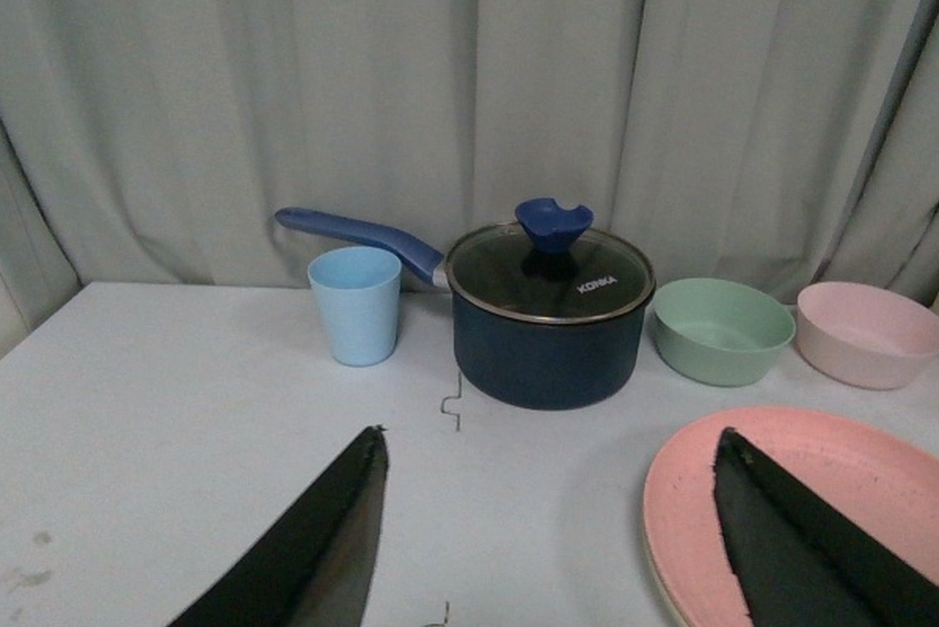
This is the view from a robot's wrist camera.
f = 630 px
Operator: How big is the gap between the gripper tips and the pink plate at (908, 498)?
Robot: 430 mm
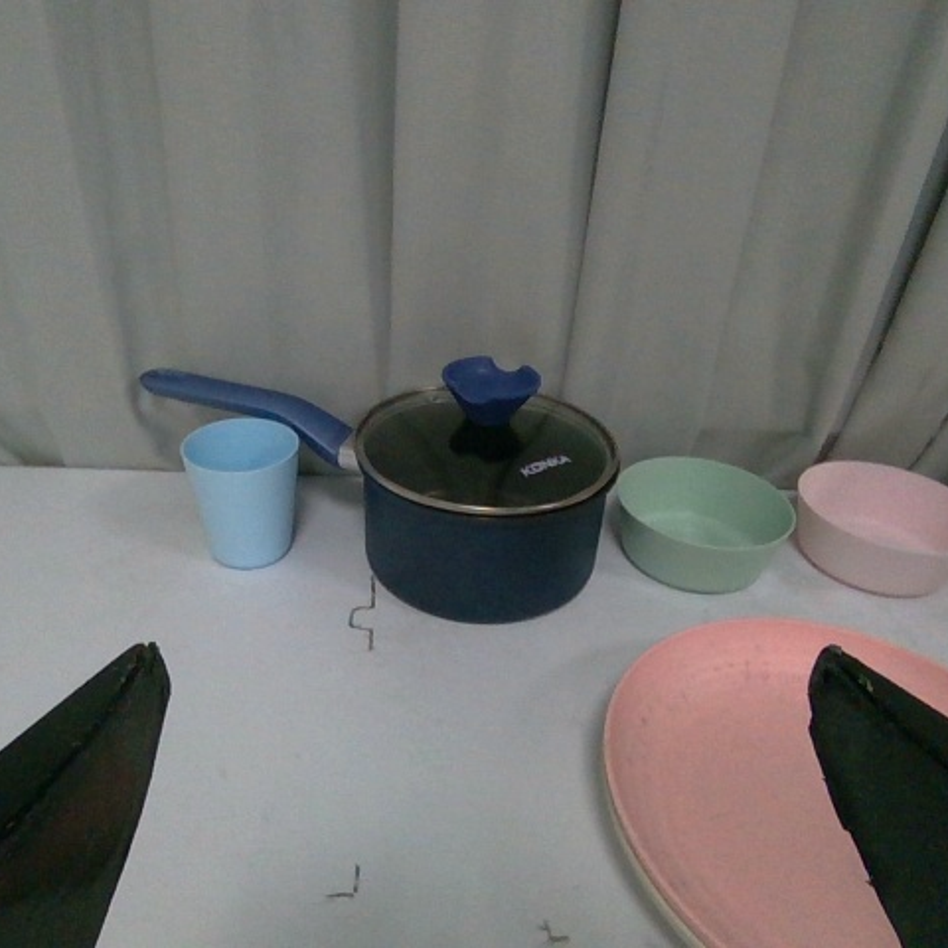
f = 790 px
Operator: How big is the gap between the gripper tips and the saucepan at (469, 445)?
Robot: 408 mm
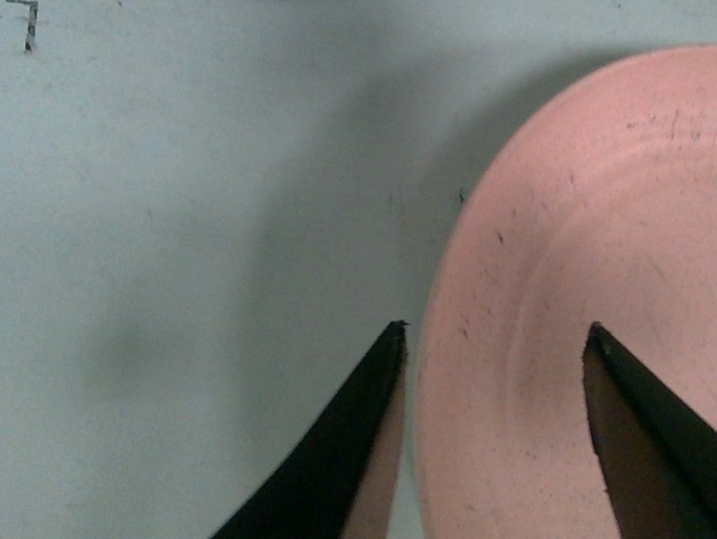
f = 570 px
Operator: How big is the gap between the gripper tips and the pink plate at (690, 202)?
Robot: 131 mm
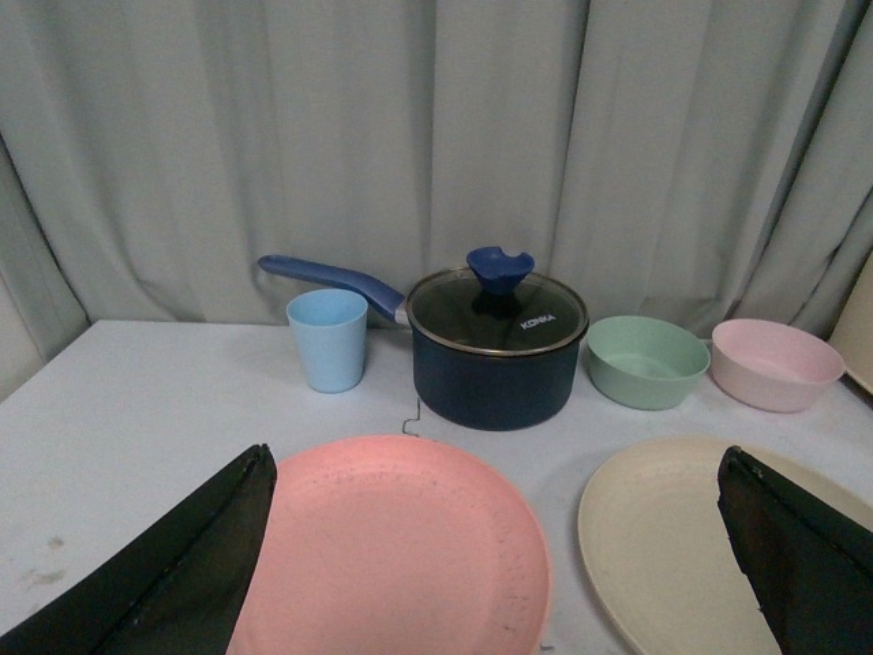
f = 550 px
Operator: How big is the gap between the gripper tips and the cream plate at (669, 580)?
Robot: 332 mm
